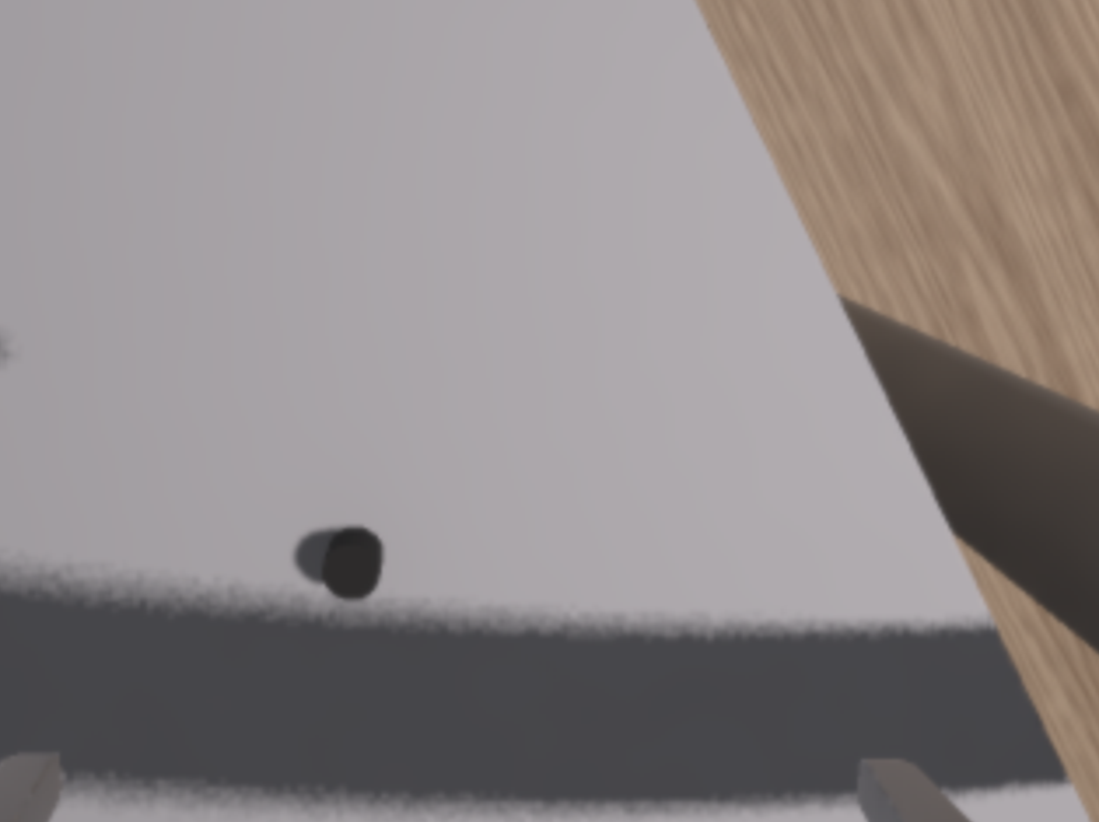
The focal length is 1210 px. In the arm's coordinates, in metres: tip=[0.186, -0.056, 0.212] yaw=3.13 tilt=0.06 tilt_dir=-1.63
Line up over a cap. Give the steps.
Cap: pixel (351, 564)
Going straight down, the gripper lands at: (456, 302)
Offset right in the image ≈ -0.033 m
Offset up in the image ≈ -0.080 m
Image right, in the arm's axes = (cos(yaw), sin(yaw)) = (cos(3.13), sin(3.13)) = (-1.000, 0.012)
Image up, in the arm's axes = (-sin(yaw), cos(yaw)) = (-0.012, -1.000)
Move = offset right × image right + offset up × image up = -0.033 × (-1.000, 0.012) + (-0.080) × (-0.012, -1.000) = (0.034, 0.080) m
Goal = tip + move = (0.186, -0.056) + (0.034, 0.080) = (0.220, 0.024) m
Distance to move = √(0.034² + 0.080²) = 0.087 m
Lined up before moving (within 0.02 m)? 0.087 ≥ 0.02, so no
